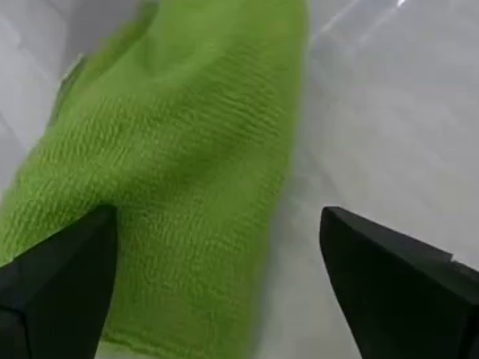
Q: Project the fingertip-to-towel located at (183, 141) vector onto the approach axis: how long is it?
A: Roughly 1.7 centimeters ahead of the tips.
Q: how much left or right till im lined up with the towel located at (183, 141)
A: 1.1 centimeters to the left or so.
